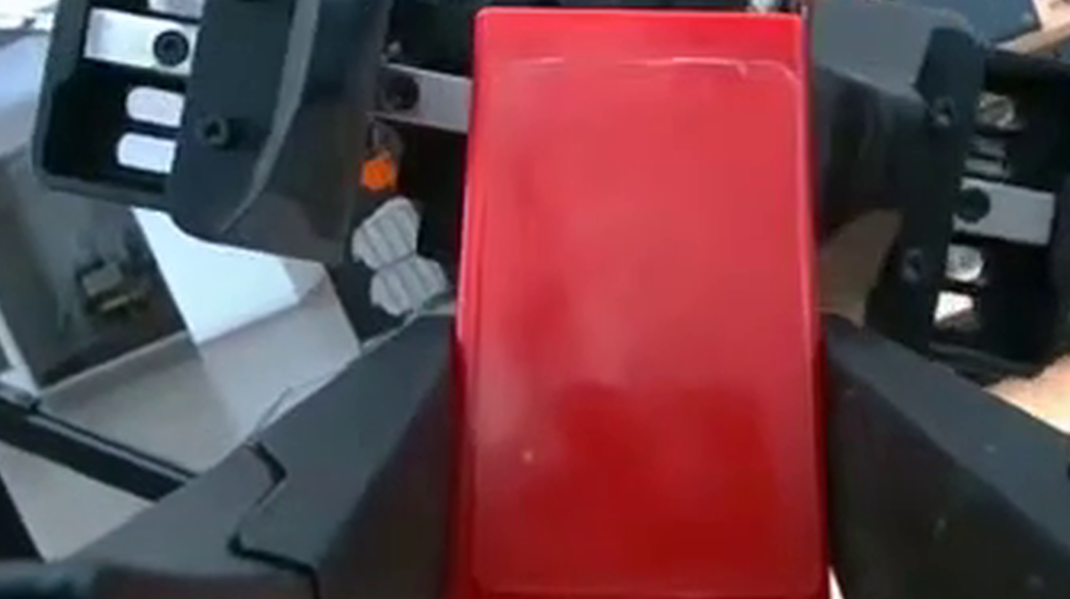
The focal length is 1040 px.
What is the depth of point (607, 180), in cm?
10.1
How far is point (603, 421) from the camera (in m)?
0.095
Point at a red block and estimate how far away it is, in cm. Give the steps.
Pixel: (639, 318)
Opposite edges: (456, 319), (821, 335)
Size in the image = sqrt((821 - 456)^2 + (335 - 319)^2) = 365 px
Actual size ≈ 3.4 cm
Distance = focal length * actual size / size in the image = 1040 * 3.4 / 365 = 9.7 cm
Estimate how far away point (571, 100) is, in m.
0.103
